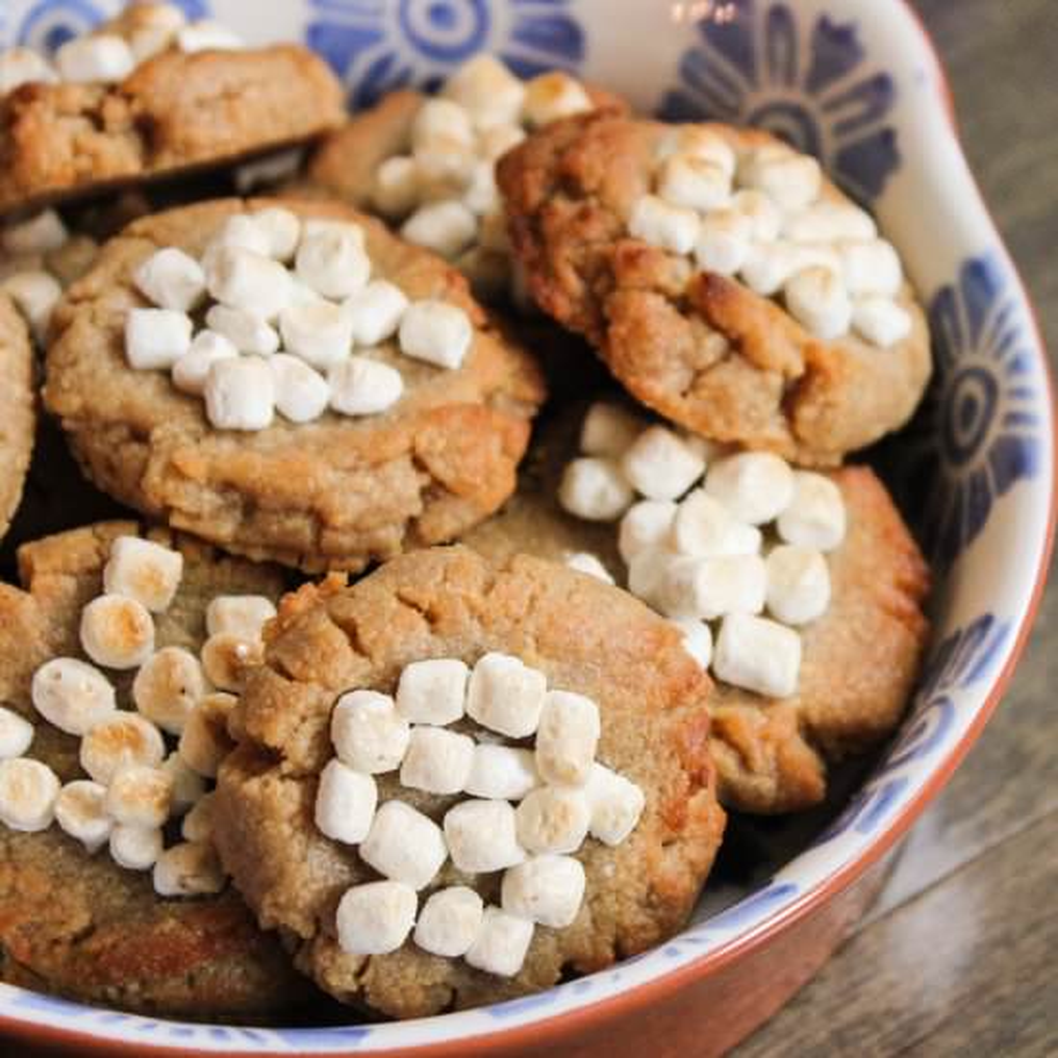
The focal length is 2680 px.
viewer distance to the toasted marshmallow located at (506, 695)	0.35 meters.
depth of the mini marshmallow located at (566, 737)	0.35 meters.
estimated 3D distance, the toasted marshmallow located at (506, 695) to pixel (618, 327)	0.07 meters.
camera-to-cookie located at (466, 631) distance	0.36 meters.
pixel (81, 691) z-depth	0.37 meters.
